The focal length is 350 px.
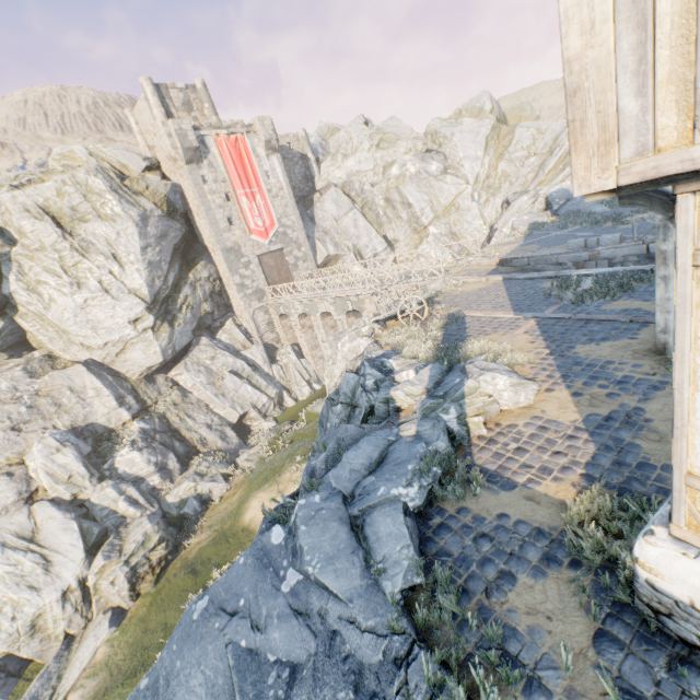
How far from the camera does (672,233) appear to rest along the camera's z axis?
6.23m

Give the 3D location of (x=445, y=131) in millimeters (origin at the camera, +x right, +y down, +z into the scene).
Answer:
(9972, -22736, 36469)

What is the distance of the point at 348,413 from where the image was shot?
10289 mm

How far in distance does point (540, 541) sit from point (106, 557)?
19.5 metres

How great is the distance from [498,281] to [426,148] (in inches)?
1170

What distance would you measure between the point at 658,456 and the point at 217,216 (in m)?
30.6

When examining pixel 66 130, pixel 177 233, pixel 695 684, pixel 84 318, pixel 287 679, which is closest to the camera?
pixel 695 684

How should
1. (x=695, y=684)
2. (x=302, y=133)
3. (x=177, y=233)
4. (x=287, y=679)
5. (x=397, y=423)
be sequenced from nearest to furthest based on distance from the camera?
(x=695, y=684) < (x=287, y=679) < (x=397, y=423) < (x=177, y=233) < (x=302, y=133)

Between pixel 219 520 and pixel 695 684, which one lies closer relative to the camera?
pixel 695 684

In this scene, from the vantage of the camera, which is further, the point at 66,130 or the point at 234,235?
the point at 66,130

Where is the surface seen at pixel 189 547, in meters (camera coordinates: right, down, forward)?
(-8.36, 10.29, 18.25)

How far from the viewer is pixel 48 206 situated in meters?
23.5

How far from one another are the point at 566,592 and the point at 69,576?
21.1 metres

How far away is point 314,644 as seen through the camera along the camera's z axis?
3822mm

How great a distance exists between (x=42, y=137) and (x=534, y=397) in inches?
3964

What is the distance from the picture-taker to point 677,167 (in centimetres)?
195

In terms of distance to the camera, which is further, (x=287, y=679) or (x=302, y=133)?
(x=302, y=133)

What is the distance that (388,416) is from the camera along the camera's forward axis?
853 cm

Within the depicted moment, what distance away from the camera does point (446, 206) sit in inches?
1395

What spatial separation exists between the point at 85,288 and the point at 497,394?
1052 inches

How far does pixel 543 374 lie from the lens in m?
7.82

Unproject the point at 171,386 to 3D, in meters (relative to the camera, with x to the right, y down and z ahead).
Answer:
(-13.31, 2.73, 26.05)

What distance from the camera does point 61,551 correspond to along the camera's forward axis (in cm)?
1681
